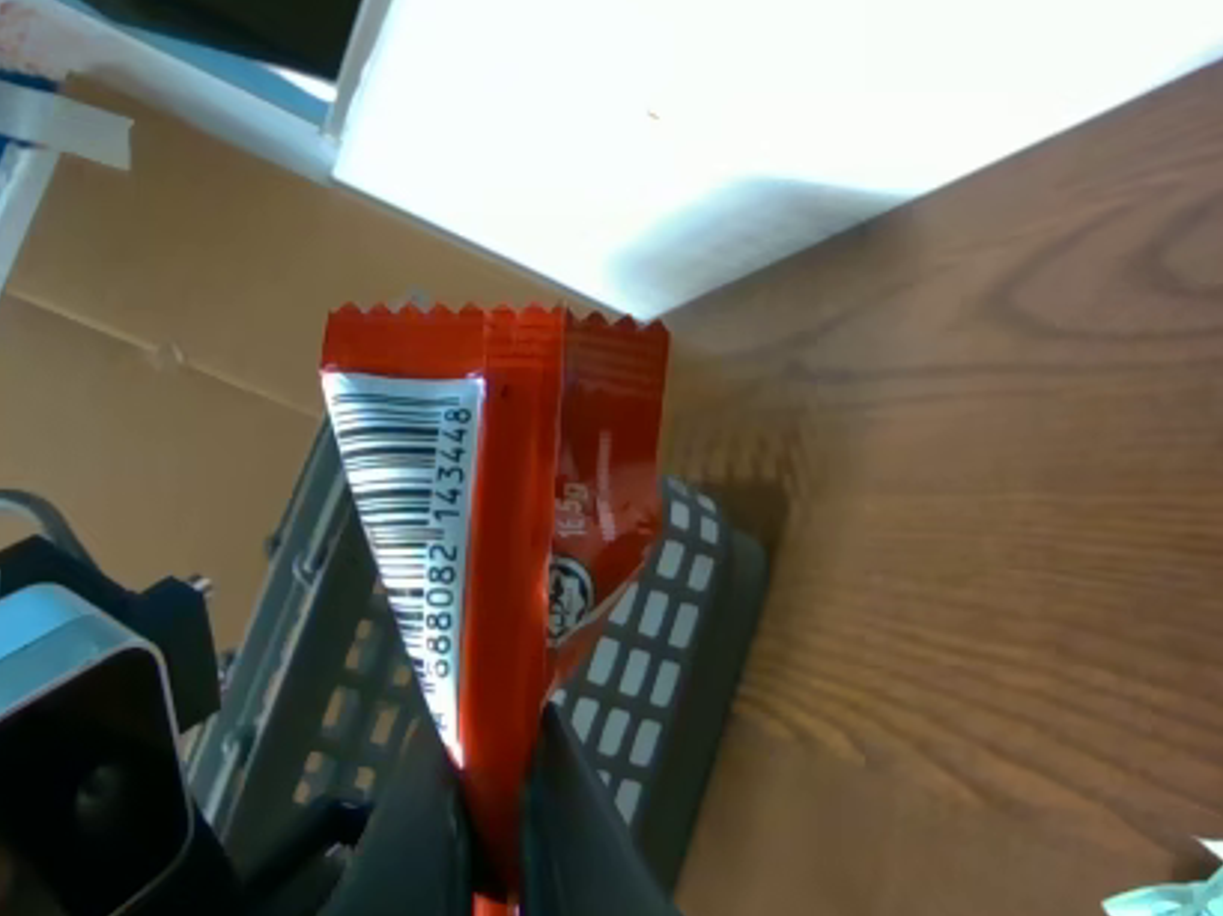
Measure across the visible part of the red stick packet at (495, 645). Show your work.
Physical size: about 4.8 cm
Edge pixels: (495, 308), (495, 869)
Size in the image = 869 - 308 = 561 px
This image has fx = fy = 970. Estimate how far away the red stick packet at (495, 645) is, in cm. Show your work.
Distance = focal length * physical size / size in the image = 970 * 4.8 / 561 = 8.3 cm
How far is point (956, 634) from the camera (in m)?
0.451
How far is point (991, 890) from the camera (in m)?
0.381
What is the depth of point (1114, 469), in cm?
40.4
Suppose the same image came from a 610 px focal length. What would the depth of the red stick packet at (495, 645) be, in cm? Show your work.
Distance = focal length * physical size / size in the image = 610 * 4.8 / 561 = 5.2 cm
